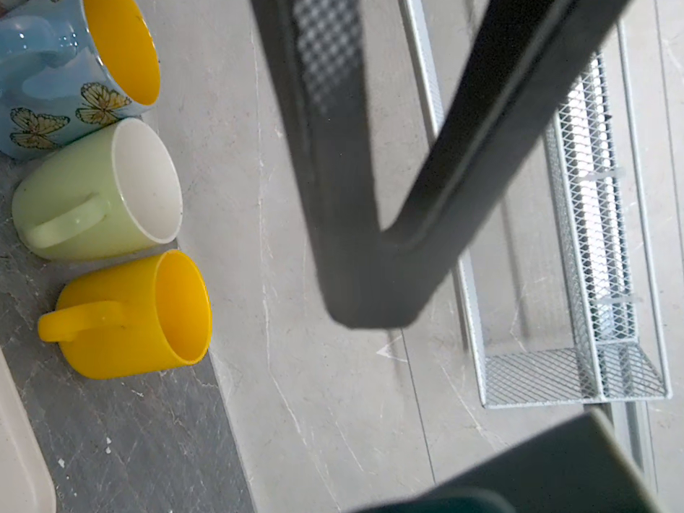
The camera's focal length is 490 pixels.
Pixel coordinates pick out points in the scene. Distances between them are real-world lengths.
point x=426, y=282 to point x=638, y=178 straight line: 50 cm
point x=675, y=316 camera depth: 54 cm
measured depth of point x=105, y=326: 28 cm
